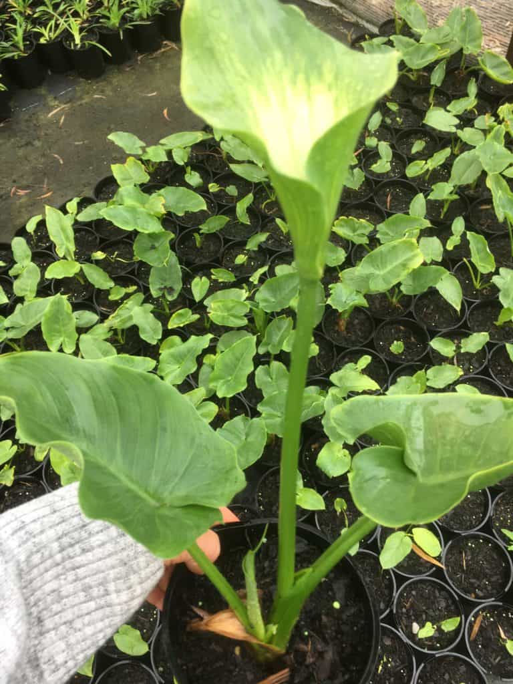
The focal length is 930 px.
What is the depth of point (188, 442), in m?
0.672
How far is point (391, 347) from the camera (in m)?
1.008
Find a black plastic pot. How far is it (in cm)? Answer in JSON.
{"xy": [449, 610], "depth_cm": 86.6}
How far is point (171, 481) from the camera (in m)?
0.668
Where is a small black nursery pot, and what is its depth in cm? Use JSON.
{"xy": [427, 611], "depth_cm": 86.7}
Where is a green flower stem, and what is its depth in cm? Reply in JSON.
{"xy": [294, 436], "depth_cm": 60.9}
